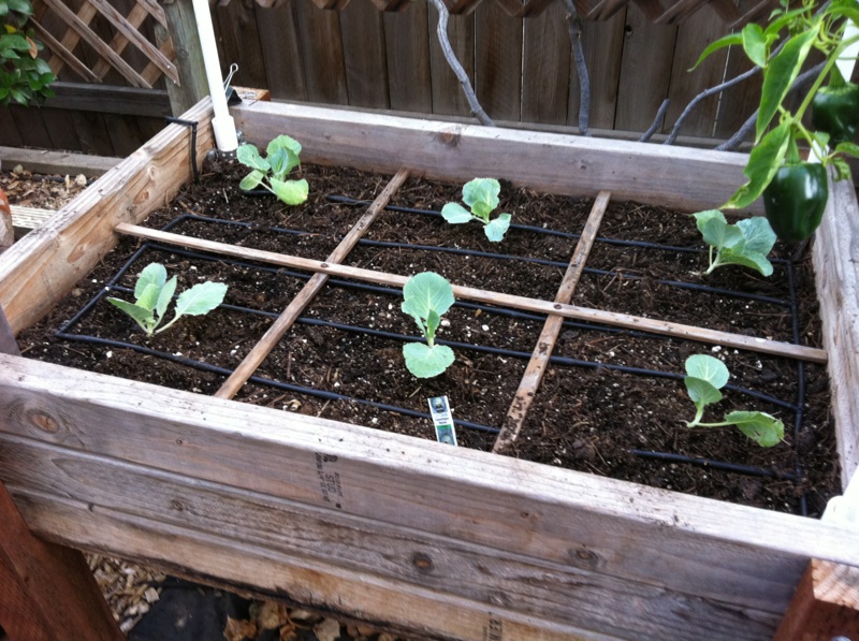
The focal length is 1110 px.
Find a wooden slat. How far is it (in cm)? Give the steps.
Position in the image: (492, 299)
Endpoints: (116, 229), (825, 358)
Size in the image = sqrt((825 - 116)^2 + (358 - 229)^2) = 721 px
Physical size: about 117.6 cm
Depth = focal length * physical size / size in the image = 1110 * 117.6 / 721 = 181.0 cm
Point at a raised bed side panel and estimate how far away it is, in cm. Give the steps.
Position in the image: (501, 154)
Endpoints: (235, 119), (759, 205)
Size in the image = sqrt((759 - 235)^2 + (205 - 119)^2) = 531 px
Physical size: about 101.0 cm
Depth = focal length * physical size / size in the image = 1110 * 101.0 / 531 = 211.1 cm
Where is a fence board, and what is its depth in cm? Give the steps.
Position in the image: (697, 77)
Endpoints: (689, 134), (704, 9)
Size in the image = sqrt((704 - 689)^2 + (134 - 9)^2) = 126 px
Physical size: about 33.4 cm
Depth = focal length * physical size / size in the image = 1110 * 33.4 / 126 = 294.2 cm
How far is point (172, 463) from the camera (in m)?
1.580
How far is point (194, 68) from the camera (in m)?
2.582
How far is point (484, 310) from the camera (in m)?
1.854
